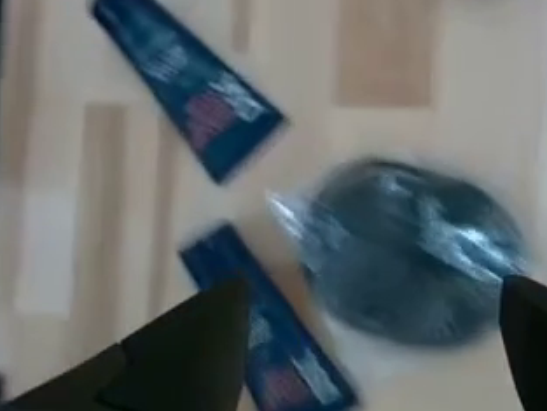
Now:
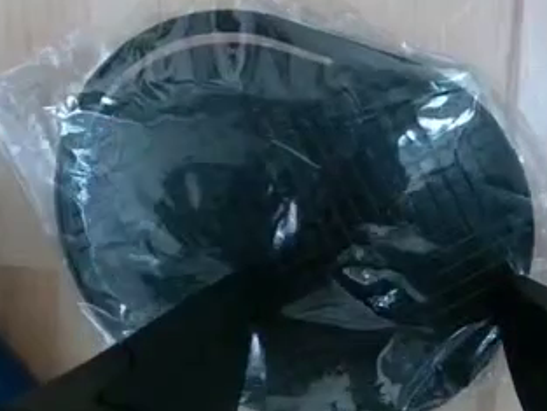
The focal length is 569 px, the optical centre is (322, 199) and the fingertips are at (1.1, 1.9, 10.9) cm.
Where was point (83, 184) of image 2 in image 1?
[312, 241]
